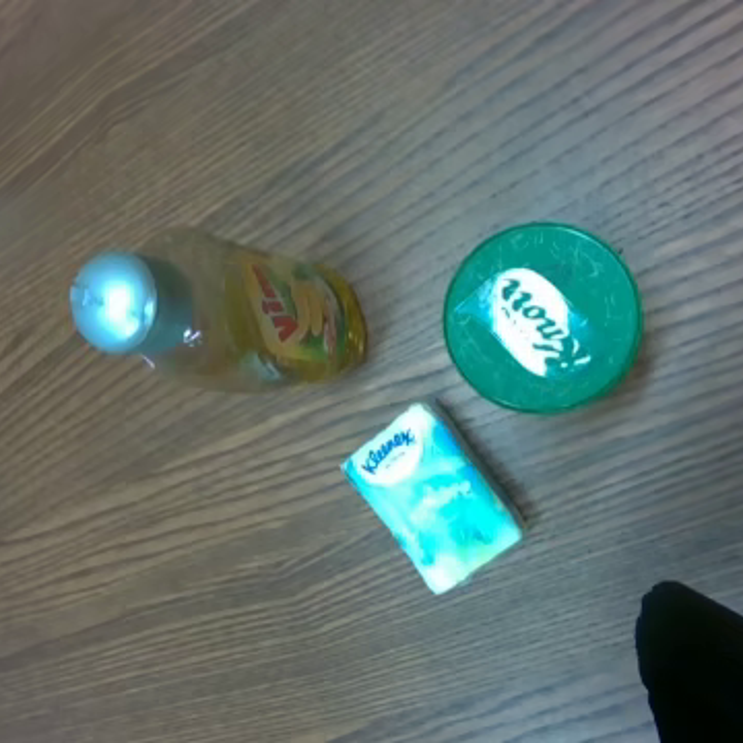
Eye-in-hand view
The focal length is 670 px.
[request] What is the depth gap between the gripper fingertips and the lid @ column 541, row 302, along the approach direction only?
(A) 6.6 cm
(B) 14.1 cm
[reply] B
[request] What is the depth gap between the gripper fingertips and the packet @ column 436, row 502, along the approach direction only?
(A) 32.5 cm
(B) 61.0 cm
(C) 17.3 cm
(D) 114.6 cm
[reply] C
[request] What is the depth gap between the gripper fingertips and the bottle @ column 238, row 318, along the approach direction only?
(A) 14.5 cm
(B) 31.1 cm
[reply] A
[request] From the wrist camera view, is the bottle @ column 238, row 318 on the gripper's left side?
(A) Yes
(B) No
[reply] A
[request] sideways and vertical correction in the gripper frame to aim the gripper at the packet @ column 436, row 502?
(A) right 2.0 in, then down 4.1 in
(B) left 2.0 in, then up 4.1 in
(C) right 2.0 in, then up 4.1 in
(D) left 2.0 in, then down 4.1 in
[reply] A
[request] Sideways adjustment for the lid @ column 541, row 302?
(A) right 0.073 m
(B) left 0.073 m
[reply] A
